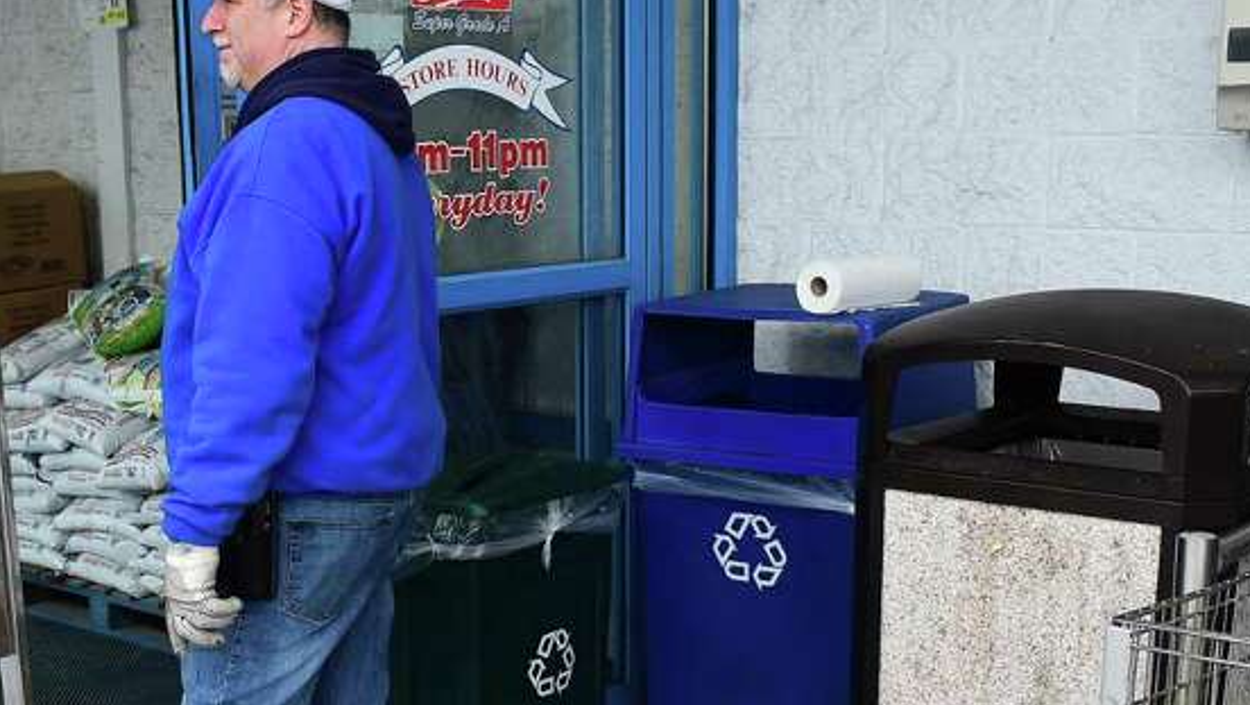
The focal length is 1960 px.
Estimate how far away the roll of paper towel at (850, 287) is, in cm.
432.4
